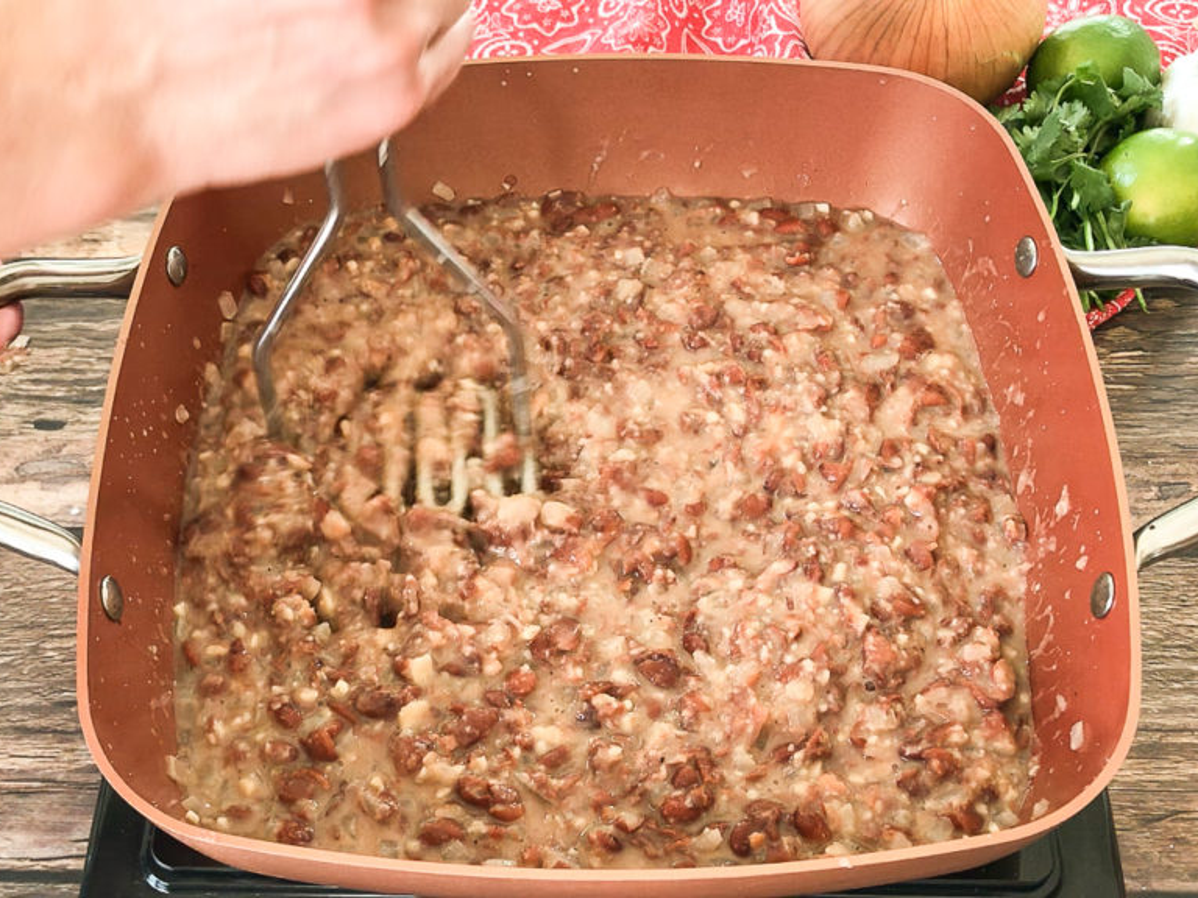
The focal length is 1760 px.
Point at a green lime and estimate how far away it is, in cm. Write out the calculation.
Location: (1097, 50)
Edges: (1028, 60), (1156, 49)
Size in the image = sqrt((1156 - 1028)^2 + (60 - 49)^2) = 128 px
True size ≈ 4.1 cm
Distance = focal length * true size / size in the image = 1760 * 4.1 / 128 = 56.4 cm
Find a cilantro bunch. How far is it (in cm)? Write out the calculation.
Location: (1078, 152)
Edges: (1081, 66), (1088, 306)
Size in the image = sqrt((1088 - 1081)^2 + (306 - 66)^2) = 240 px
True size ≈ 7.6 cm
Distance = focal length * true size / size in the image = 1760 * 7.6 / 240 = 55.7 cm
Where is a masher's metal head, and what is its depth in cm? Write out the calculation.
Location: (421, 413)
Edges: (326, 166), (498, 494)
Size in the image = sqrt((498 - 326)^2 + (494 - 166)^2) = 370 px
True size ≈ 11.0 cm
Distance = focal length * true size / size in the image = 1760 * 11.0 / 370 = 52.3 cm
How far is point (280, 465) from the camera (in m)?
0.511
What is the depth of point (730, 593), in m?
0.490
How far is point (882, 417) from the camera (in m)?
0.524
